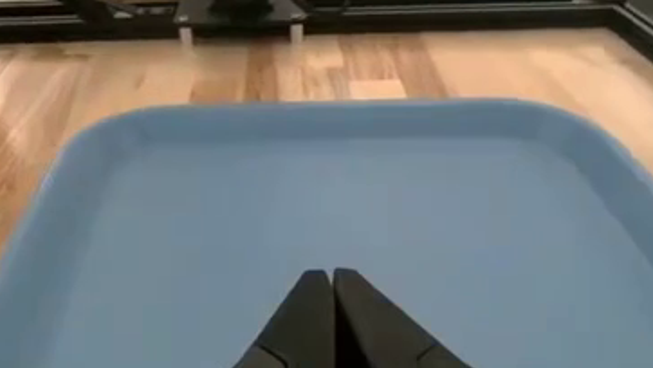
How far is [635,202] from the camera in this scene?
0.348m

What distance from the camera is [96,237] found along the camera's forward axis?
0.327m

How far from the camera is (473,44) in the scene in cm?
57.3

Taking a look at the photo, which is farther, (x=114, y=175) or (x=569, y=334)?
(x=114, y=175)

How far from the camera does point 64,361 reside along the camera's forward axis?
9.99 inches

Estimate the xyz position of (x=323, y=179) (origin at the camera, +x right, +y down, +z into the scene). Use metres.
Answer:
(-0.003, -0.003, 0.380)

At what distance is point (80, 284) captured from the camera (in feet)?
0.968

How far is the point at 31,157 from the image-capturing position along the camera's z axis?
39.4 cm

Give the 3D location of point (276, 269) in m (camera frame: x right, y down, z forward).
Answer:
(-0.027, 0.046, 0.310)

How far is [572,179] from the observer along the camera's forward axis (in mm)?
387

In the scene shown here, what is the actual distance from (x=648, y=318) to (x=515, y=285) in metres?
0.060

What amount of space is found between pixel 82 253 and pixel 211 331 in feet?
0.316

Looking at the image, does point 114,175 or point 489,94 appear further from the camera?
point 489,94

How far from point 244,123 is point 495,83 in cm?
21.8

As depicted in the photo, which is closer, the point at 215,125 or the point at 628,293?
the point at 628,293

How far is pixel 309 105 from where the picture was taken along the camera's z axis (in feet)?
1.368

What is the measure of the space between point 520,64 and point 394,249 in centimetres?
28.3

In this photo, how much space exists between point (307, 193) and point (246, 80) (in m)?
0.175

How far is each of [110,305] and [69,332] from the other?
0.024m

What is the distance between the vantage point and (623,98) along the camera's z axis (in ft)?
1.597

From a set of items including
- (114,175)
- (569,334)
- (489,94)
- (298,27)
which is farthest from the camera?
(298,27)

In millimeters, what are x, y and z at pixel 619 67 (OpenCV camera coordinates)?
(250, -100, 536)

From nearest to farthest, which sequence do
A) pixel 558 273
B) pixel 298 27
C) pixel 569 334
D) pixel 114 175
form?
pixel 569 334
pixel 558 273
pixel 114 175
pixel 298 27
